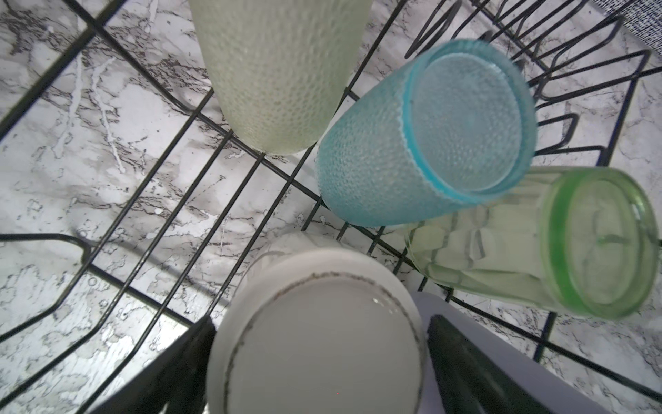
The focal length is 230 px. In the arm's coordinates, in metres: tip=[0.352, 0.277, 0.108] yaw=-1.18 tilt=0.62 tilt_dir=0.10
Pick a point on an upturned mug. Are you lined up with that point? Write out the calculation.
Upturned mug: pixel (314, 358)
Spot straight below the gripper: (318, 331)
Error right in the picture ≈ -0.004 m
Error up in the picture ≈ -0.002 m
Picture right, in the arm's axes = (cos(yaw), sin(yaw)) = (cos(-1.18), sin(-1.18)) = (0.381, -0.925)
Picture up, in the arm's axes = (-sin(yaw), cos(yaw)) = (0.925, 0.381)
Move = error right × picture right + error up × picture up = -0.004 × (0.381, -0.925) + (-0.002) × (0.925, 0.381) = (-0.003, 0.003) m
Goal = tip + move = (0.352, 0.277) + (-0.003, 0.003) = (0.349, 0.280) m
Distance to move = √((-0.003)² + 0.003²) = 0.004 m
Lined up (within 0.02 m)? 0.004 < 0.02, so yes
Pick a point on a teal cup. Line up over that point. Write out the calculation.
Teal cup: pixel (412, 143)
Spot straight below the gripper: (318, 331)
Error right in the picture ≈ 0.024 m
Error up in the picture ≈ 0.065 m
Picture right, in the arm's axes = (cos(yaw), sin(yaw)) = (cos(-1.18), sin(-1.18)) = (0.381, -0.925)
Picture up, in the arm's axes = (-sin(yaw), cos(yaw)) = (0.925, 0.381)
Move = error right × picture right + error up × picture up = 0.024 × (0.381, -0.925) + 0.065 × (0.925, 0.381) = (0.069, 0.003) m
Goal = tip + move = (0.352, 0.277) + (0.069, 0.003) = (0.421, 0.280) m
Distance to move = √(0.069² + 0.003²) = 0.069 m
Lined up to begin with (within 0.02 m)? 0.069 ≥ 0.02, so no
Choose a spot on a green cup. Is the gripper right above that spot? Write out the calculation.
Green cup: pixel (537, 243)
Spot straight below the gripper: (318, 331)
Error right in the picture ≈ 0.088 m
Error up in the picture ≈ 0.033 m
Picture right, in the arm's axes = (cos(yaw), sin(yaw)) = (cos(-1.18), sin(-1.18)) = (0.381, -0.925)
Picture up, in the arm's axes = (-sin(yaw), cos(yaw)) = (0.925, 0.381)
Move = error right × picture right + error up × picture up = 0.088 × (0.381, -0.925) + 0.033 × (0.925, 0.381) = (0.064, -0.069) m
Goal = tip + move = (0.352, 0.277) + (0.064, -0.069) = (0.416, 0.208) m
Distance to move = √(0.064² + (-0.069)²) = 0.094 m
Lined up (within 0.02 m)? 0.094 ≥ 0.02, so no
